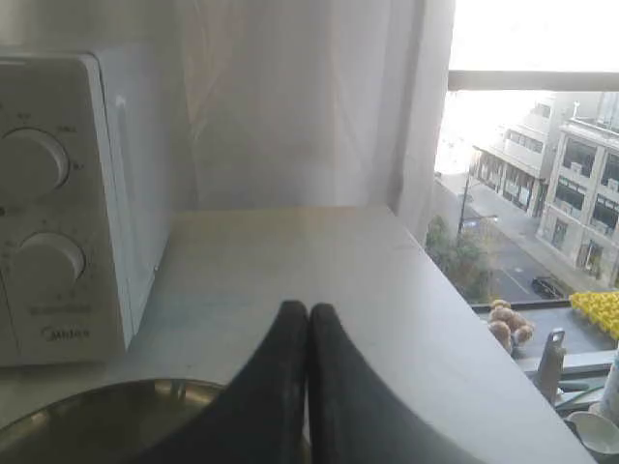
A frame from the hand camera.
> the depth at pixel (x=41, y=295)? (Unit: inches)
about 14.6 in
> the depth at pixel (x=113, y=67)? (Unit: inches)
about 14.9 in
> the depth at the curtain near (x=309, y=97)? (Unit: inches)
about 31.0 in
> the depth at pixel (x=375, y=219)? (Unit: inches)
about 30.0 in
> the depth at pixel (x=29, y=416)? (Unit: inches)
about 13.4 in
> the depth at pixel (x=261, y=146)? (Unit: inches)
about 31.7 in
